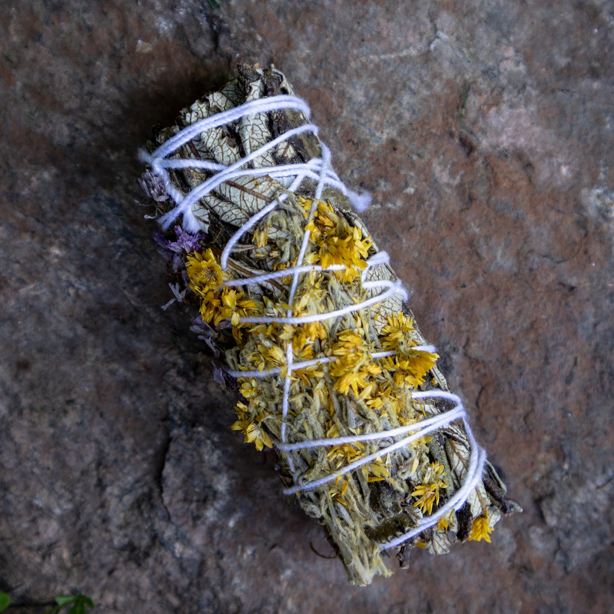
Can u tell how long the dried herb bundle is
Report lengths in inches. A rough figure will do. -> 4 in
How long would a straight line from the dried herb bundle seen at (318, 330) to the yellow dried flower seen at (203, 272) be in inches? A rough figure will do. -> 1 in
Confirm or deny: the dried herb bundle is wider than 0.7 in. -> Yes
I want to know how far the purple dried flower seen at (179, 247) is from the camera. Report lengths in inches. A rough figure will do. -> 6 in
